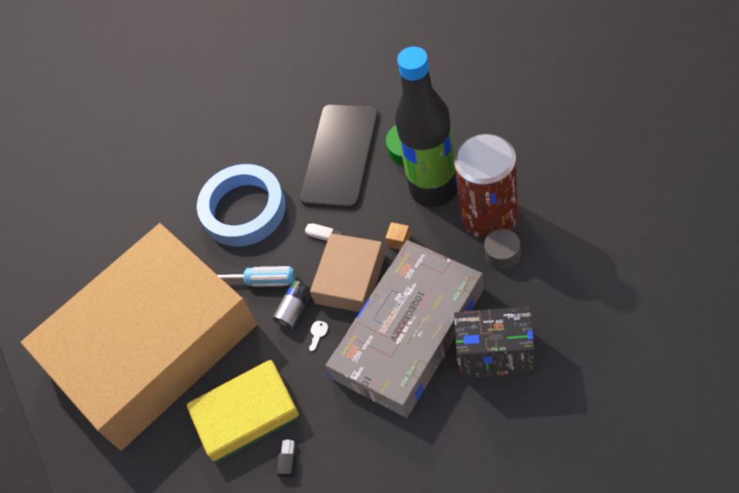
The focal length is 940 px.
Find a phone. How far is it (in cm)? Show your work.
Location: (339, 156)
Endpoints: (312, 149), (367, 162)
Apparent span = √((367 − 312)² + (162 − 149)²) = 57 px
Real span ≈ 7.5 cm
Depth = focal length × real span / apparent span = 940 × 7.5 / 57 = 123.7 cm
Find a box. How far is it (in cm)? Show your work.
Location: (405, 328)
Endpoints: (364, 395), (446, 257)
Apparent span = √((446 − 364)² + (395 − 257)²) = 161 px
Real span ≈ 17.9 cm
Depth = focal length × real span / apparent span = 940 × 17.9 / 161 = 104.5 cm
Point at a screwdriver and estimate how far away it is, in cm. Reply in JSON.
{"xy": [265, 276], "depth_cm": 109.2}
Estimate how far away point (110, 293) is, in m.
1.061
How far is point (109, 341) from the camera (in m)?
1.028
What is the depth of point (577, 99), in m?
1.182
